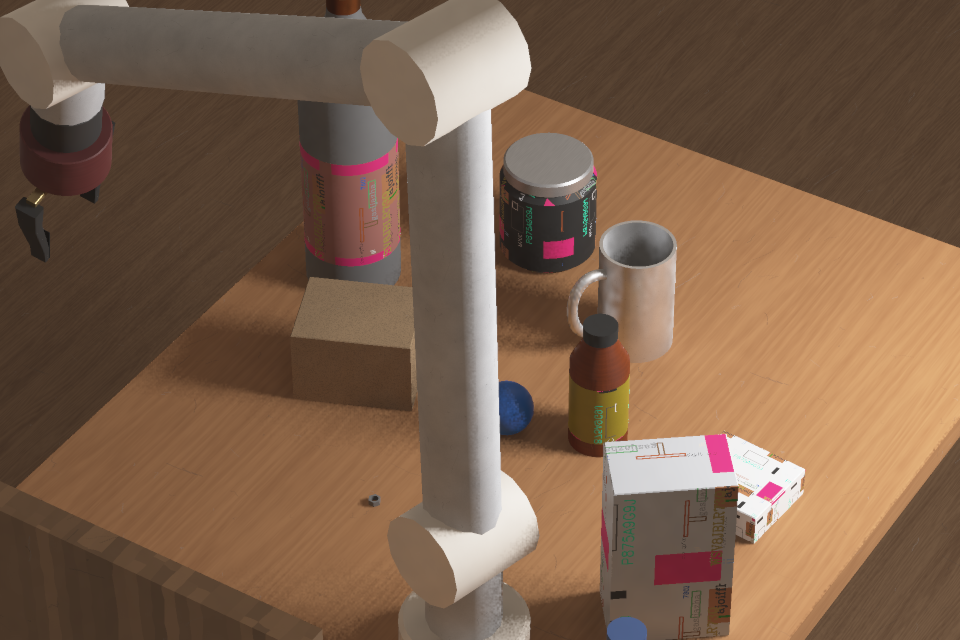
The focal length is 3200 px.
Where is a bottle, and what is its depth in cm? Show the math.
Position in the image: (598, 387)
Edge pixels: (569, 384), (628, 386)
Span in the image = sqrt((628 - 569)^2 + (386 - 384)^2) = 59 px
Actual span ≈ 5.0 cm
Depth = focal length * actual span / span in the image = 3200 * 5.0 / 59 = 271.2 cm
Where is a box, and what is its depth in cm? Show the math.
Position in the image: (669, 534)
Edge pixels: (601, 534), (734, 538)
Span in the image = sqrt((734 - 601)^2 + (538 - 534)^2) = 133 px
Actual span ≈ 10.6 cm
Depth = focal length * actual span / span in the image = 3200 * 10.6 / 133 = 255.0 cm
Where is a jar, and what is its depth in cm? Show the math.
Position in the image: (547, 203)
Edge pixels: (548, 133), (548, 272)
Span in the image = 272 - 133 = 139 px
Actual span ≈ 12.8 cm
Depth = focal length * actual span / span in the image = 3200 * 12.8 / 139 = 294.7 cm
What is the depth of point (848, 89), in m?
4.39
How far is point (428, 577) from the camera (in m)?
2.49
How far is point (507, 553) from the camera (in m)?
2.49
